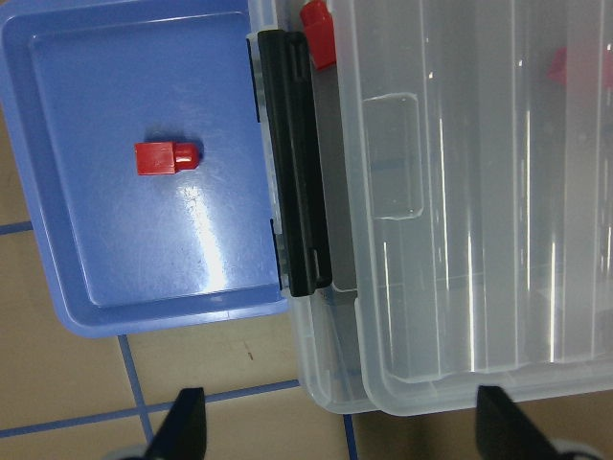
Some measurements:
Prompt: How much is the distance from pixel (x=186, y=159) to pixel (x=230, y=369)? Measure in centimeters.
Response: About 25 cm

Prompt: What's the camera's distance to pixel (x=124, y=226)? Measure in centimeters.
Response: About 47 cm

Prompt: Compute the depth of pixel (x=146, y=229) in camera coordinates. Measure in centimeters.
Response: About 47 cm

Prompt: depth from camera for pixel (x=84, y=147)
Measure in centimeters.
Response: About 45 cm

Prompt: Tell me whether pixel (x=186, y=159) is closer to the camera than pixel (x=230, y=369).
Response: Yep

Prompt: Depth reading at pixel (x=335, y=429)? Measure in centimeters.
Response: About 54 cm

